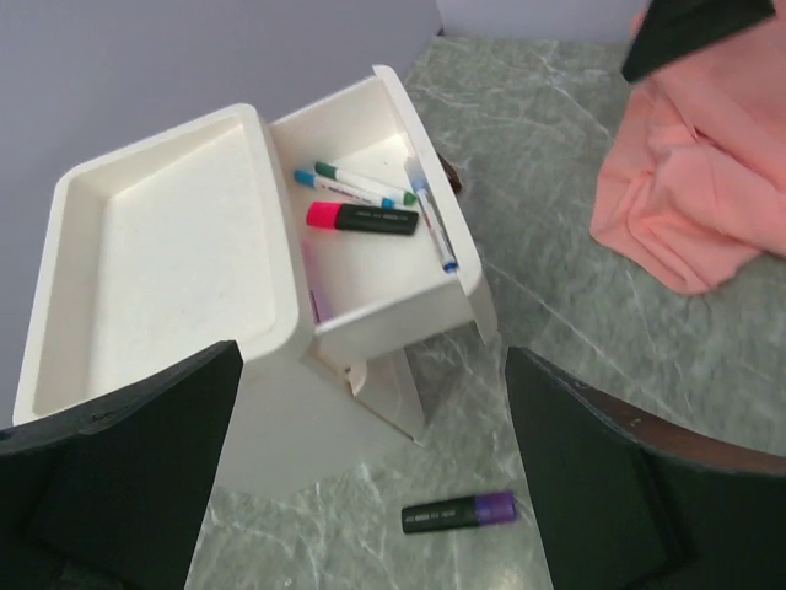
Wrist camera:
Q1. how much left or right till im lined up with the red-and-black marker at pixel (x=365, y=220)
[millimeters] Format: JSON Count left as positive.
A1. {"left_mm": 20}

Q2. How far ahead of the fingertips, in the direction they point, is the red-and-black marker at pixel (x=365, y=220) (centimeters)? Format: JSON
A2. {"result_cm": 24.0}

